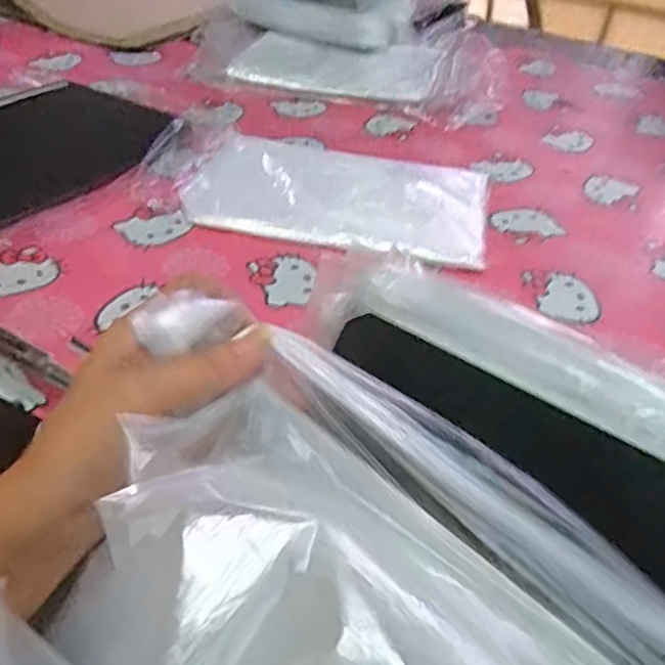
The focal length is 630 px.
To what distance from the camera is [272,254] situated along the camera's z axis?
0.660 meters

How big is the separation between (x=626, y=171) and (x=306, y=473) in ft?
2.576

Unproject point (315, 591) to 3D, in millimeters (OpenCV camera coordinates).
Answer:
(-5, 74, 180)

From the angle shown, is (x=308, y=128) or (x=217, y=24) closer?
(x=308, y=128)

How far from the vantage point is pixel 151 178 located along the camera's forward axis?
71.2 cm

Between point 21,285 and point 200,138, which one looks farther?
point 200,138

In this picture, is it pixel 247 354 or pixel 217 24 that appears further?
pixel 217 24

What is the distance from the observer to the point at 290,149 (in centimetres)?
82.6

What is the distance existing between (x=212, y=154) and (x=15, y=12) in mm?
697

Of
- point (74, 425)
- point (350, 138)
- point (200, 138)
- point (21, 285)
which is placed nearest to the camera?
point (74, 425)

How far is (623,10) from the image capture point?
1.742 m

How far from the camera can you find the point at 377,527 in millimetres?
226

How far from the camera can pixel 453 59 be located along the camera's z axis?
1000 millimetres

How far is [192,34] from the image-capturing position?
106.9cm

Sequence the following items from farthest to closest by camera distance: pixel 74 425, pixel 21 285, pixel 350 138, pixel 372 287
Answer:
pixel 350 138 > pixel 21 285 > pixel 372 287 > pixel 74 425

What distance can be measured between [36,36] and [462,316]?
1.072 metres

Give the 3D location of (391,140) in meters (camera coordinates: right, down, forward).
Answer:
(0.084, -0.275, 0.909)

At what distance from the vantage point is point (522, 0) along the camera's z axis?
1.806 metres

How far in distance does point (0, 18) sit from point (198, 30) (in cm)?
40.1

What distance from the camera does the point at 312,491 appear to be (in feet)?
0.784

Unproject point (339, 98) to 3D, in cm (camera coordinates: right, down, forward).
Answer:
(1.0, -35.9, 97.1)

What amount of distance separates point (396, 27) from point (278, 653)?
1075mm

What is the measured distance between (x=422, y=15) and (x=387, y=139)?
36.2 centimetres
